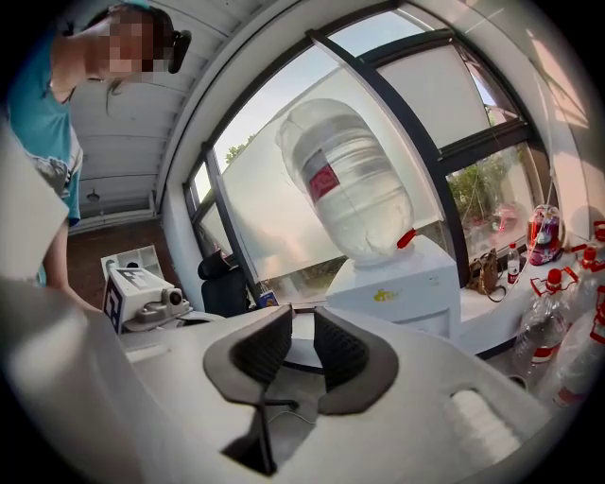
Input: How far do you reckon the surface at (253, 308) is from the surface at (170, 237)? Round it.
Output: Approximately 6 feet.
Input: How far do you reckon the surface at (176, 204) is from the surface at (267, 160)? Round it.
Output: Approximately 6 feet.
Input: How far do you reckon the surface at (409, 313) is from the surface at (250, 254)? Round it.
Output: Approximately 5 feet.
